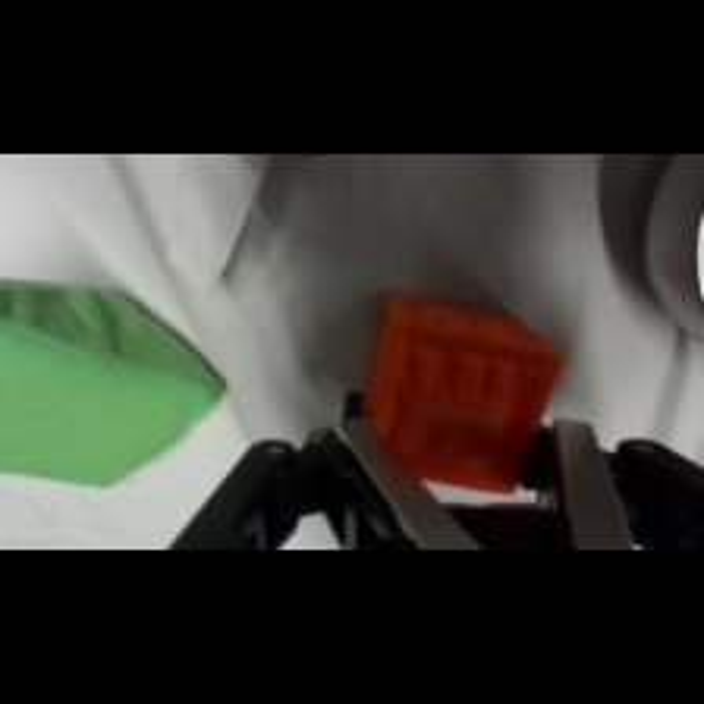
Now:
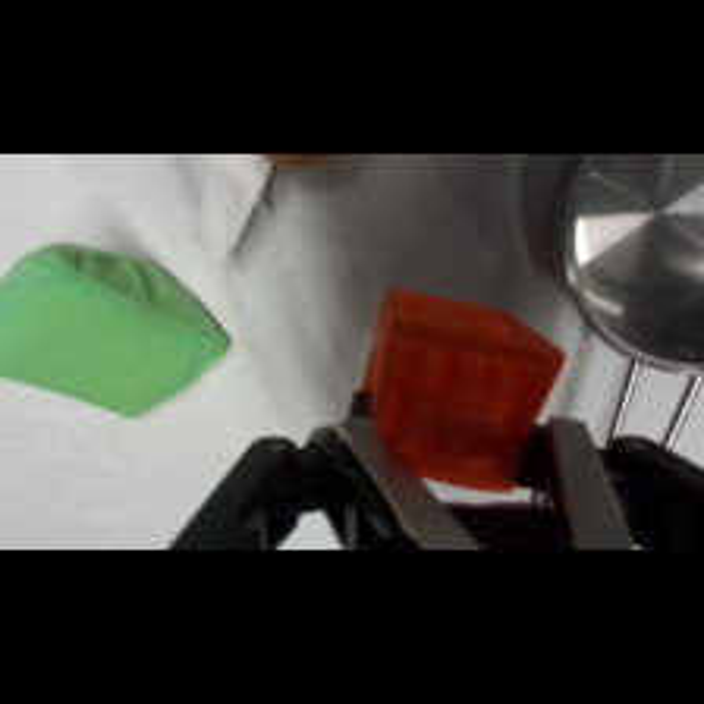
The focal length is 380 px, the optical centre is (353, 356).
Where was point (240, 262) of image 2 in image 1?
[233, 285]
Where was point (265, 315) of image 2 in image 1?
[268, 351]
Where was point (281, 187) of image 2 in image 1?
[281, 187]
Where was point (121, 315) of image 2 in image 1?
[76, 370]
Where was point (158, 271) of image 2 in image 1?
[128, 305]
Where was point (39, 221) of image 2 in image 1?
out of view
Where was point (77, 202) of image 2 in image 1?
[17, 221]
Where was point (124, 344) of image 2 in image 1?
[84, 404]
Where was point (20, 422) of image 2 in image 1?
out of view
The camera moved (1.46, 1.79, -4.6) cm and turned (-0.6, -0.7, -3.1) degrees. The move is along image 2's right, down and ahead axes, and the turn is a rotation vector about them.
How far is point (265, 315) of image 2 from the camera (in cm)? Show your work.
Match in image 1: (268, 351)
Lens distortion: small
With the camera's turn undone = (268, 351) rotated by (0.6, 0.7, 3.1) degrees = (273, 343)
Shift in y = 343 - 315 = 28 px
Pixels from centre = 343 - 356 = -13 px
Depth = (focal length · move down - pixels from centre · move ahead) / shift = (380 · 1.79 - (-13) · (-4.6)) / 28 = (680.2 - 59.8) / 28 = 620.4 / 28 = 22.2 cm
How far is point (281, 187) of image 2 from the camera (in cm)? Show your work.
Match in image 1: (281, 187)
Lens distortion: small
With the camera's turn undone = (281, 187) rotated by (0.6, 0.7, 3.1) degrees = (295, 179)
Shift in x = 295 - 281 = 14 px
Pixels from centre = 295 - 353 = -58 px
Depth = (focal length · move right - pixels from centre · move ahead) / shift = (380 · 1.46 - (-58) · (-4.6)) / 14 = (554.8 - 266.8) / 14 = 288 / 14 = 20.6 cm
